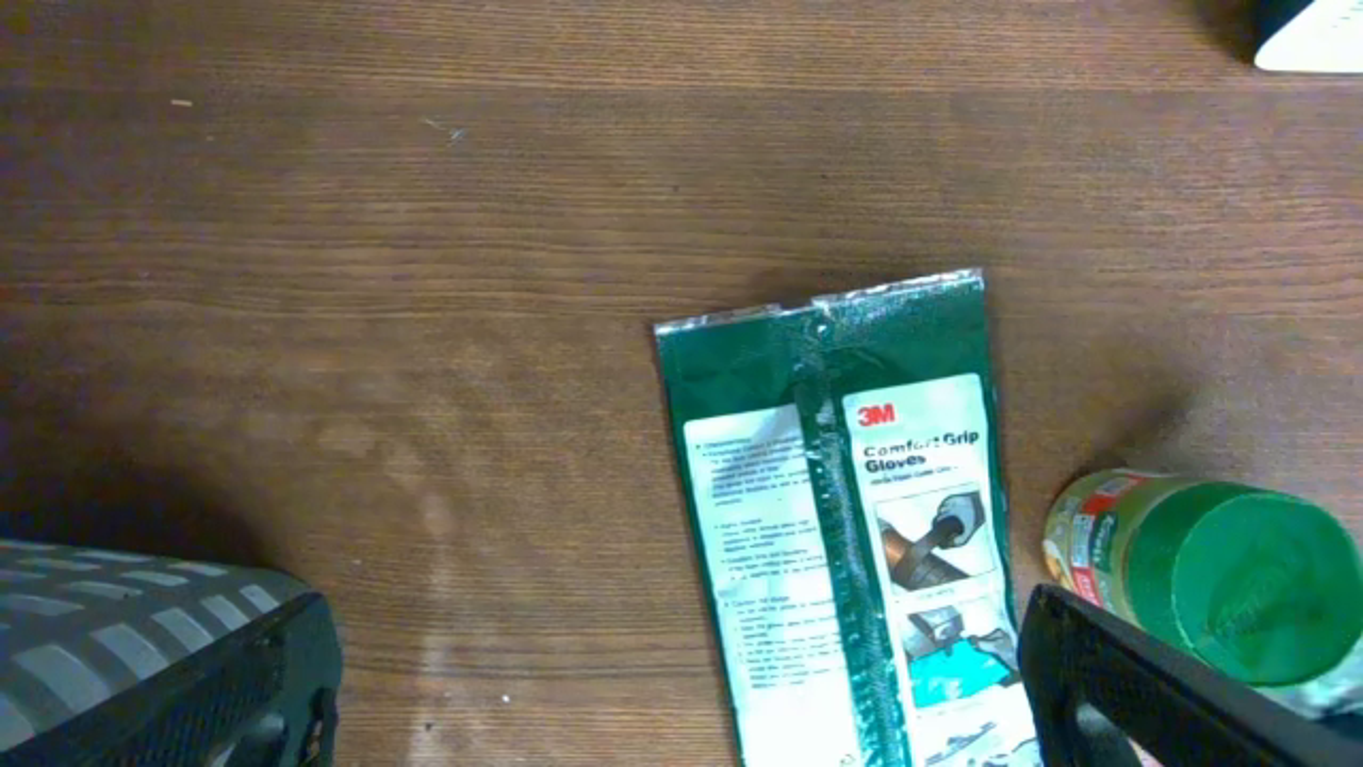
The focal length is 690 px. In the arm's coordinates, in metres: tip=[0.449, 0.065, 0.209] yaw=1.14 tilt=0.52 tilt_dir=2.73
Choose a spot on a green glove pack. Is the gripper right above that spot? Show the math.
Green glove pack: pixel (831, 393)
Going straight down, the gripper lands at: (684, 491)
Error right in the image ≈ 0.062 m
Error up in the image ≈ 0.044 m
Image right, in the arm's axes = (cos(yaw), sin(yaw)) = (cos(1.14), sin(1.14)) = (0.418, 0.909)
Image up, in the arm's axes = (-sin(yaw), cos(yaw)) = (-0.909, 0.418)
Move = error right * image right + error up * image up = 0.062 * (0.418, 0.909) + 0.044 * (-0.909, 0.418) = (-0.014, 0.075) m
Goal = tip + move = (0.449, 0.065) + (-0.014, 0.075) = (0.435, 0.140) m
Distance to move = sqrt((-0.014)^2 + 0.075^2) = 0.076 m
Lined up (within 0.02 m)? 0.076 >= 0.02, so no
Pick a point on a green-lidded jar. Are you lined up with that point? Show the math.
Green-lidded jar: pixel (1219, 561)
Going straight down, the gripper lands at: (684, 491)
Error right in the image ≈ 0.178 m
Error up in the image ≈ -0.014 m
Image right, in the arm's axes = (cos(yaw), sin(yaw)) = (cos(1.14), sin(1.14)) = (0.418, 0.909)
Image up, in the arm's axes = (-sin(yaw), cos(yaw)) = (-0.909, 0.418)
Move = error right * image right + error up * image up = 0.178 * (0.418, 0.909) + (-0.014) * (-0.909, 0.418) = (0.087, 0.156) m
Goal = tip + move = (0.449, 0.065) + (0.087, 0.156) = (0.536, 0.221) m
Distance to move = sqrt(0.087^2 + 0.156^2) = 0.179 m
Lined up (within 0.02 m)? 0.179 >= 0.02, so no
